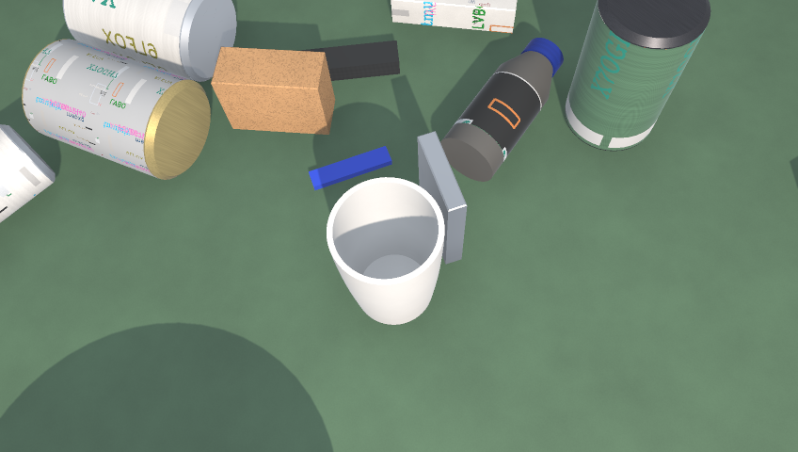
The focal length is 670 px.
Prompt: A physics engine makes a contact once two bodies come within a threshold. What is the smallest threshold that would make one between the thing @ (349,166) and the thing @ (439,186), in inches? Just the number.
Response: 1.4

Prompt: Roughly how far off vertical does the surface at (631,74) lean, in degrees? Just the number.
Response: 0

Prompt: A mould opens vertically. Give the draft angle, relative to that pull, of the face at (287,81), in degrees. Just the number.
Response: 89

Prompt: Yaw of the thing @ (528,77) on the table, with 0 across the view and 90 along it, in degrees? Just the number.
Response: 55

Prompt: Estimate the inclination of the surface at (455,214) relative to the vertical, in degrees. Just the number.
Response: 1

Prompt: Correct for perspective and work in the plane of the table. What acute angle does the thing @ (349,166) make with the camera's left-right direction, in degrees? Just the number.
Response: 20

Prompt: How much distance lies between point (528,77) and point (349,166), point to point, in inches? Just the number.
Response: 5.7

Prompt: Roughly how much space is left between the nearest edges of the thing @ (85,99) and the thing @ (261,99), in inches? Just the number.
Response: 0.4

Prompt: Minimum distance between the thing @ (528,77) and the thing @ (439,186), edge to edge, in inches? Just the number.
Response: 1.0

